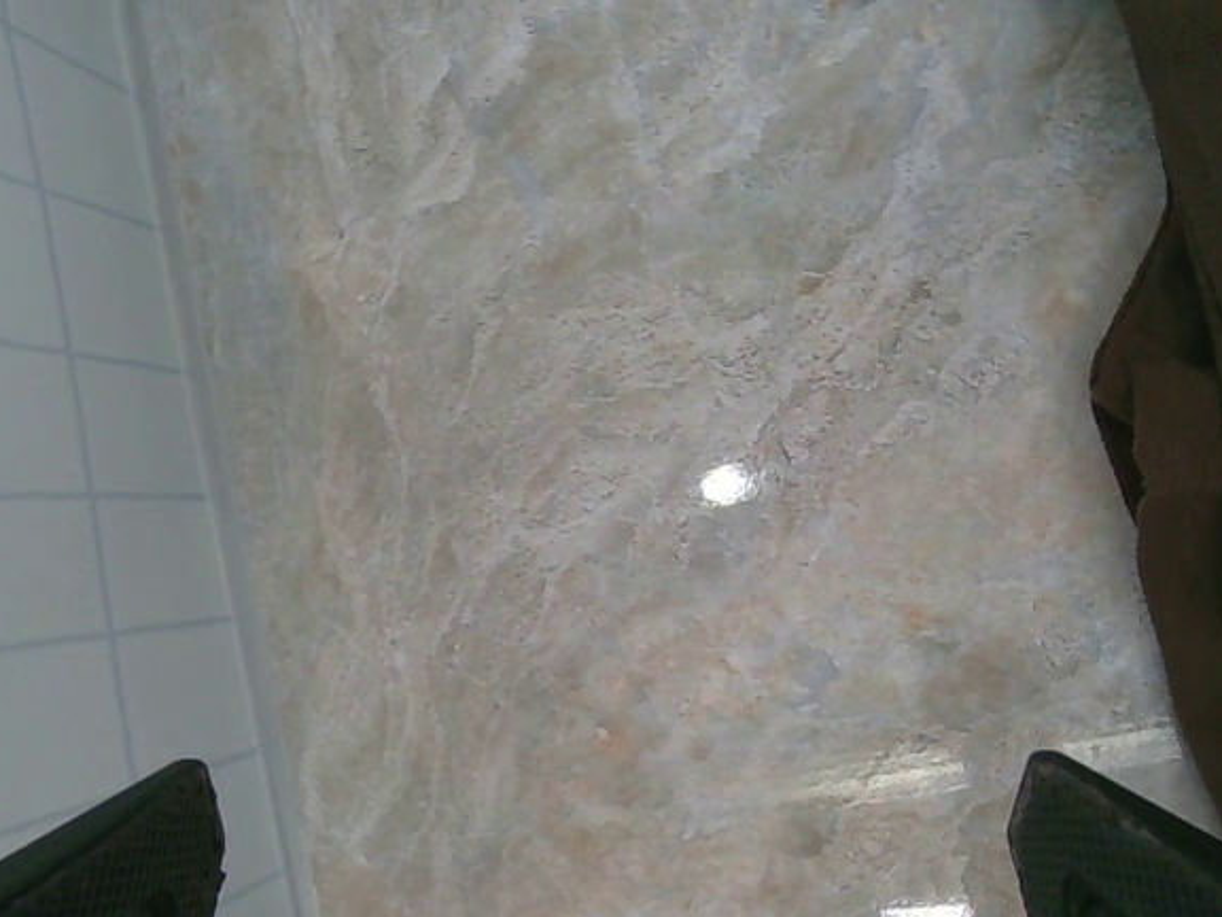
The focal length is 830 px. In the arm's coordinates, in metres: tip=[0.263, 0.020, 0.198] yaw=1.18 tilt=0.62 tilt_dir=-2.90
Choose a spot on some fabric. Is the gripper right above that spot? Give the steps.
Fabric: pixel (1186, 381)
Going straight down, the gripper lands at: (843, 624)
Offset right in the image ≈ 0.094 m
Offset up in the image ≈ 0.070 m
Image right, in the arm's axes = (cos(yaw), sin(yaw)) = (cos(1.18), sin(1.18)) = (0.381, 0.925)
Image up, in the arm's axes = (-sin(yaw), cos(yaw)) = (-0.925, 0.381)
Move = offset right × image right + offset up × image up = 0.094 × (0.381, 0.925) + 0.070 × (-0.925, 0.381) = (-0.029, 0.114) m
Target = tip + move = (0.263, 0.020) + (-0.029, 0.114) = (0.234, 0.134) m
Distance to move = √((-0.029)² + 0.114²) = 0.118 m
Lined up (within 0.02 m)? 0.118 ≥ 0.02, so no
